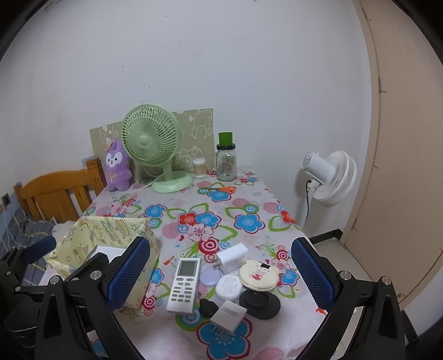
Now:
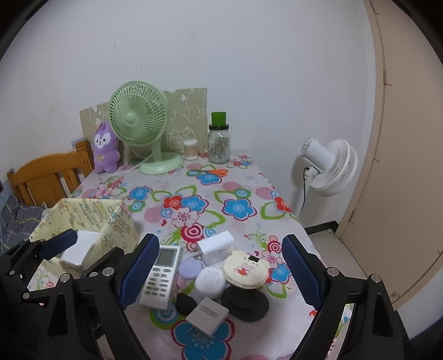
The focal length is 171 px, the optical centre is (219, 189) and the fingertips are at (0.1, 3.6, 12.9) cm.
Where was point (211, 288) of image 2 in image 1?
[230, 292]
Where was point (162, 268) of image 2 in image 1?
[185, 277]
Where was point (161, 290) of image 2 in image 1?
[186, 296]
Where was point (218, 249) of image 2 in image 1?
[234, 259]
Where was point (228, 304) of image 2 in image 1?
[245, 305]
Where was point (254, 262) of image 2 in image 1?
[265, 269]
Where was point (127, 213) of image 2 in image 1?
[150, 230]
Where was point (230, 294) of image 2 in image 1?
[246, 296]
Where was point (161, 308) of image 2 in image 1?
[187, 313]
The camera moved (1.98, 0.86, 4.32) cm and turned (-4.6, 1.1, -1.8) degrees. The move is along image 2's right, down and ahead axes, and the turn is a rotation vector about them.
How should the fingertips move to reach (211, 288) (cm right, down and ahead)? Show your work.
Same point in image 1: (230, 292)
Lens distortion: too large to triangulate
Estimated depth: about 21.6 cm
Right of the camera: about -1.2 cm
Down from the camera: about 14.1 cm
Offset = (right, down, depth) - fingertips = (-1.2, 14.1, 21.6) - (0.1, 3.6, 12.9) = (-1.3, 10.5, 8.7) cm
Is that point where the fingertips would close? no
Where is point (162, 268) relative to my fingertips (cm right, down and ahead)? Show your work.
Same point in image 1: (185, 277)
Lens distortion: too large to triangulate
Estimated depth: about 24.2 cm
Right of the camera: about -9.1 cm
Down from the camera: about 12.5 cm
Offset = (right, down, depth) - fingertips = (-9.1, 12.5, 24.2) - (0.1, 3.6, 12.9) = (-9.2, 8.9, 11.3) cm
Is that point where the fingertips would close? no
